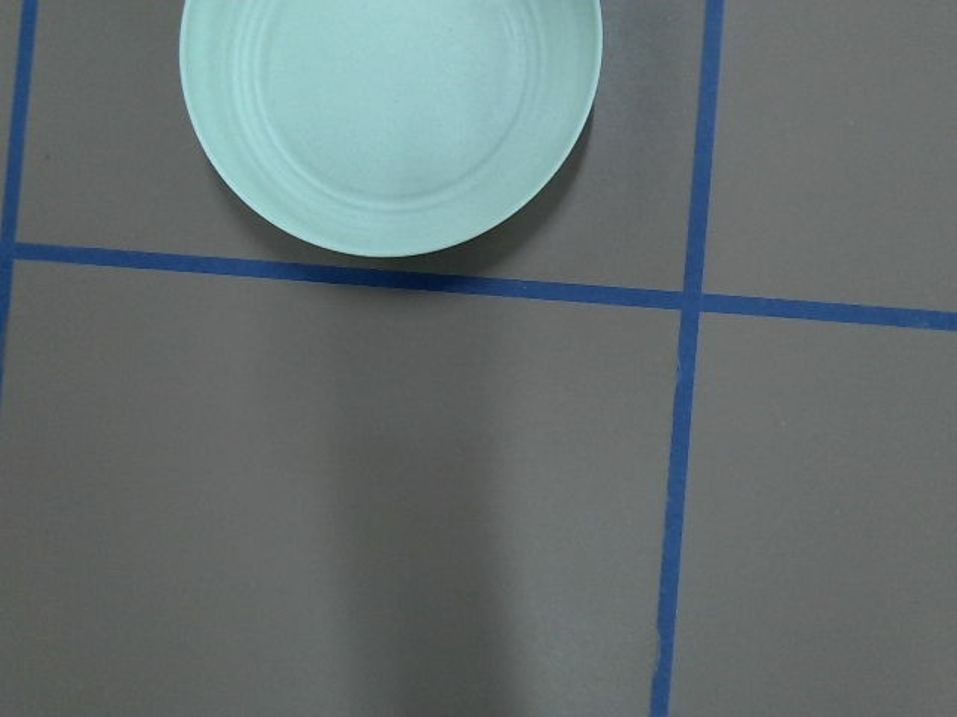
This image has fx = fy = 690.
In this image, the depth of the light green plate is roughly 16 inches.
